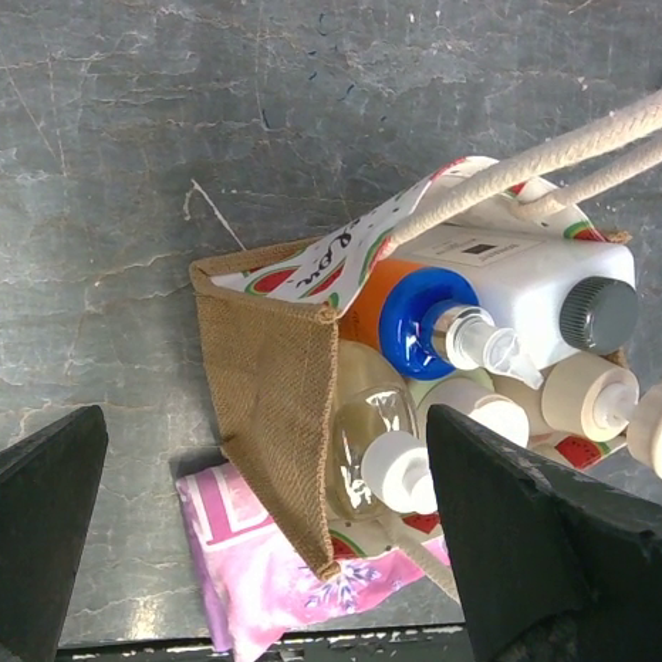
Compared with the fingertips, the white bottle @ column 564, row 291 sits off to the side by 13.9cm right.
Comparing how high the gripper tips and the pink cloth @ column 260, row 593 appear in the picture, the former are higher.
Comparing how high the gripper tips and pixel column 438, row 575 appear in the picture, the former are higher.
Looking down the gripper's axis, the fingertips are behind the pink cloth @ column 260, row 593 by 2.7cm.
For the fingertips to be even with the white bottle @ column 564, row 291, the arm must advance 9.9cm.
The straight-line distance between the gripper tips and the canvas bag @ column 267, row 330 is 13.2cm.
